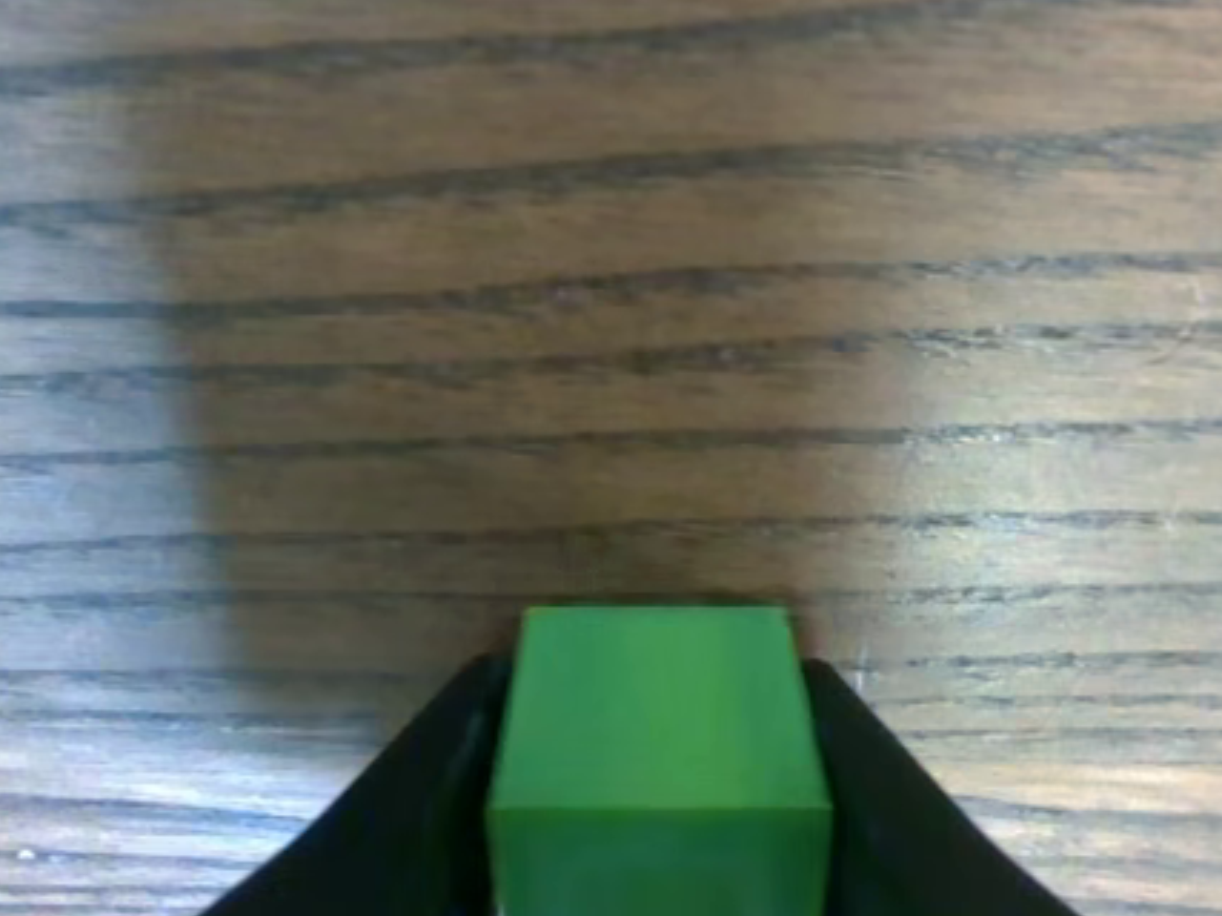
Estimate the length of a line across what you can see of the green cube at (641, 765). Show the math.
True span ≈ 2.6 cm
Edge pixels: (499, 765), (819, 765)
Span in the image = 819 − 499 = 320 px
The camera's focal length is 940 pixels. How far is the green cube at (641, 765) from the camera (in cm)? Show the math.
Depth = focal length × true span / span in the image = 940 × 2.6 / 320 = 7.6 cm
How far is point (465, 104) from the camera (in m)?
0.080
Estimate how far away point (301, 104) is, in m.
0.080
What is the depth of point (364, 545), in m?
0.094
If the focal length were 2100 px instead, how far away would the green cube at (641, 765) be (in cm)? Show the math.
Depth = focal length × true span / span in the image = 2100 × 2.6 / 320 = 17.1 cm
